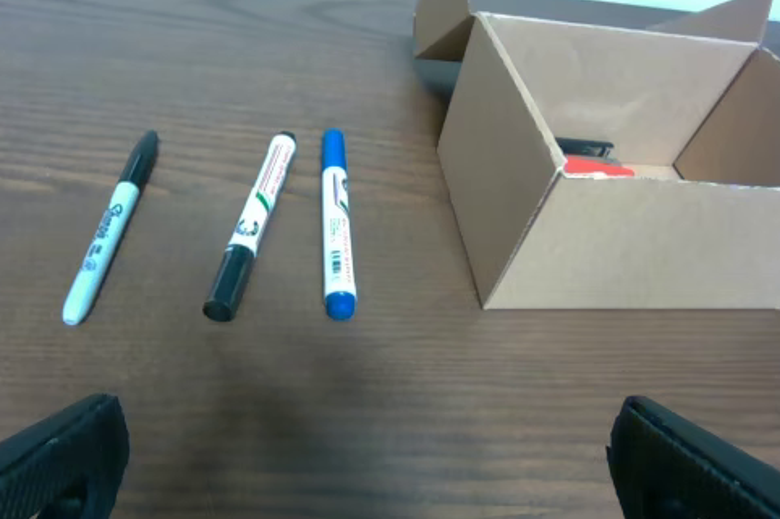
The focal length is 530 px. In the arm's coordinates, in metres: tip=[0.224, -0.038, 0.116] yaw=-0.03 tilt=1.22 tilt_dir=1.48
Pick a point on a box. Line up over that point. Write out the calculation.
Box: at (743, 212)
Going straight down, the gripper lands: below the picture
Offset right in the picture ≈ 0.178 m
Offset up in the picture ≈ 0.128 m
Picture right, in the arm's axes = (cos(yaw), sin(yaw)) = (cos(-0.03), sin(-0.03)) = (1.000, -0.030)
Picture up, in the arm's axes = (-sin(yaw), cos(yaw)) = (0.030, 1.000)
Move = offset right × picture right + offset up × picture up = 0.178 × (1.000, -0.030) + 0.128 × (0.030, 1.000) = (0.182, 0.123) m
Target = tip + move = (0.224, -0.038) + (0.182, 0.123) = (0.406, 0.085) m
Distance to move = √(0.182² + 0.123²) = 0.220 m
Lined up already (within 0.02 m)? 0.220 ≥ 0.02, so no
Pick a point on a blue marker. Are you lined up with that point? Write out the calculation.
Blue marker: at (340, 288)
Going straight down, the gripper lands: below the picture
Offset right in the picture ≈ 0.006 m
Offset up in the picture ≈ 0.119 m
Picture right, in the arm's axes = (cos(yaw), sin(yaw)) = (cos(-0.03), sin(-0.03)) = (1.000, -0.030)
Picture up, in the arm's axes = (-sin(yaw), cos(yaw)) = (0.030, 1.000)
Move = offset right × picture right + offset up × picture up = 0.006 × (1.000, -0.030) + 0.119 × (0.030, 1.000) = (0.010, 0.119) m
Target = tip + move = (0.224, -0.038) + (0.010, 0.119) = (0.234, 0.081) m
Distance to move = √(0.010² + 0.119²) = 0.119 m
Lined up (within 0.02 m)? 0.119 ≥ 0.02, so no
